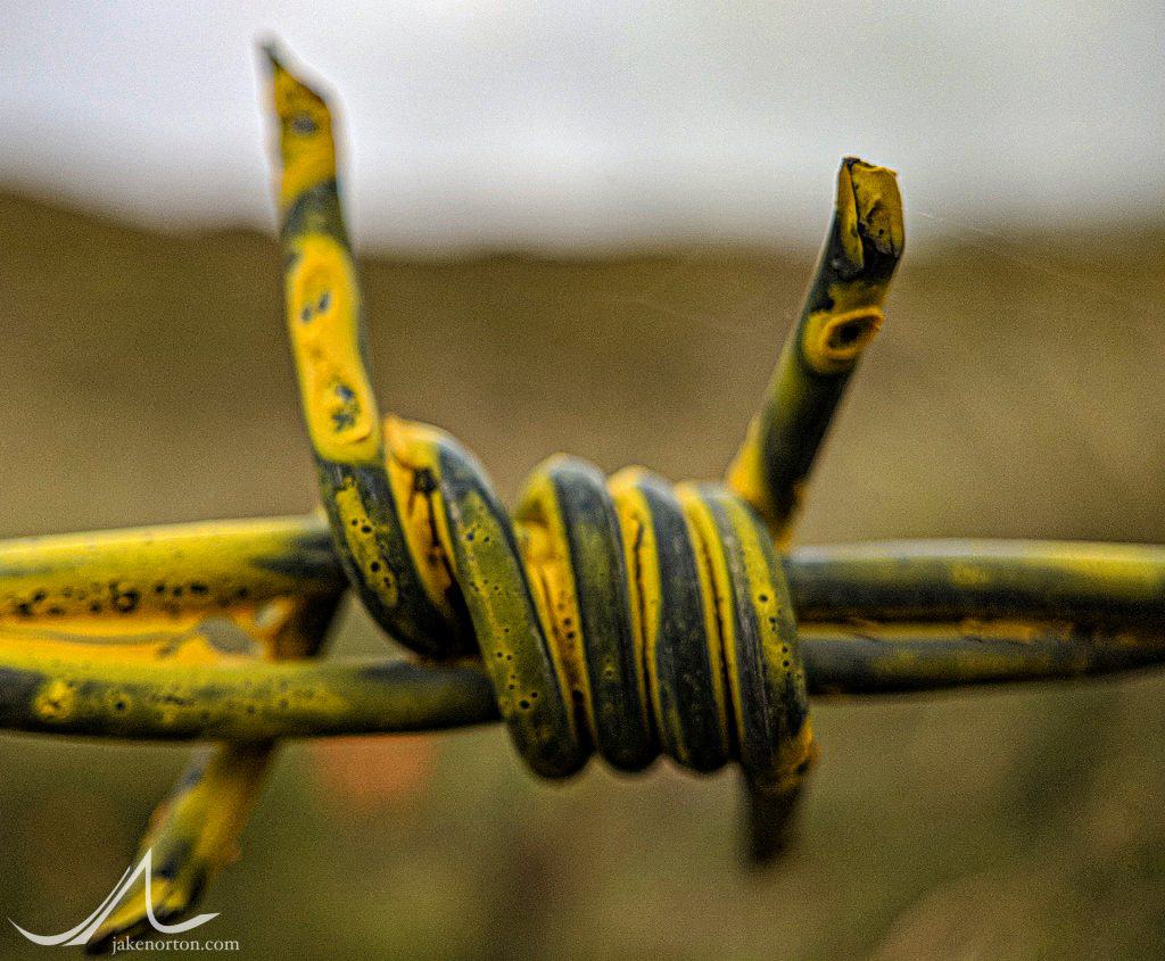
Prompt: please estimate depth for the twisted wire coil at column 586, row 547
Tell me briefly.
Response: Roughly 2.4 in from the viewpoint.

